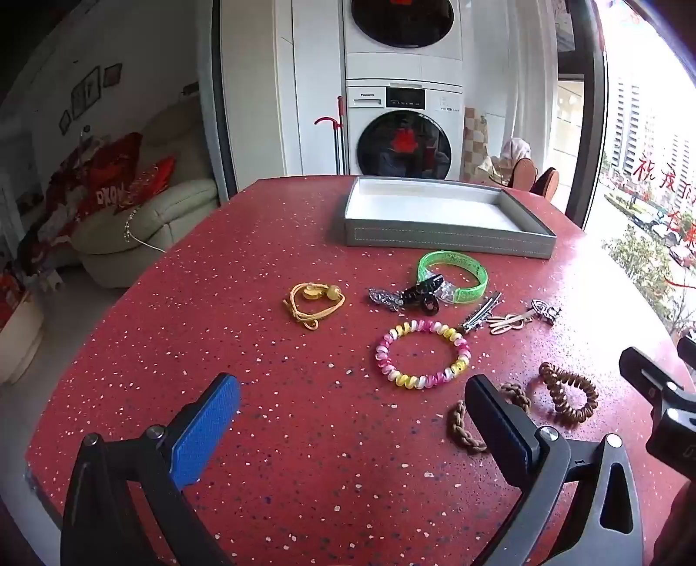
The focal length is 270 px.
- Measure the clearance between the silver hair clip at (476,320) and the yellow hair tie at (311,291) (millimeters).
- 104 millimeters.
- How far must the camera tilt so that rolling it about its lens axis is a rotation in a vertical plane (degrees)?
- 37°.
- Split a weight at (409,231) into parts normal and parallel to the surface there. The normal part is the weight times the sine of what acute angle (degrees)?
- 3°.
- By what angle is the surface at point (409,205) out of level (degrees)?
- 1°.
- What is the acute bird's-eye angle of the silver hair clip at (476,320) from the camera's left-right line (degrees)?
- 39°.
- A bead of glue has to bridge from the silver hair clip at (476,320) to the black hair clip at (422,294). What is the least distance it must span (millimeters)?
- 26 millimeters.
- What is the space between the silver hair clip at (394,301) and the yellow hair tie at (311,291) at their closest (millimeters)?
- 22 millimeters.
